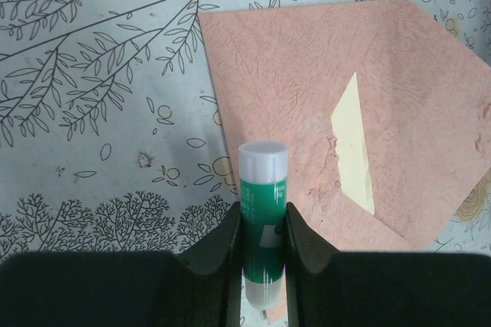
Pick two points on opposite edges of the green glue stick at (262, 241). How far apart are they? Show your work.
Physical size ≈ 7.4 cm
Opposite edges: (262, 141), (262, 309)
Size in pixels = 309 - 141 = 168 px
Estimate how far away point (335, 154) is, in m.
0.170
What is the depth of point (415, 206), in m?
0.200
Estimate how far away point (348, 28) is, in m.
0.165
